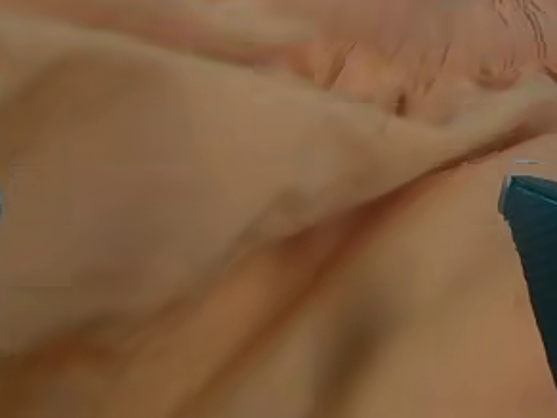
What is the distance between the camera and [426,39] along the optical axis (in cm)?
19.9

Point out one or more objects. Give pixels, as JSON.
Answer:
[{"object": "fabric", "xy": [212, 306]}]

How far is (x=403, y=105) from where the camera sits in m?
0.19

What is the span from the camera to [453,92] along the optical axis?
0.19 m

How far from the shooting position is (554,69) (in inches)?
8.04
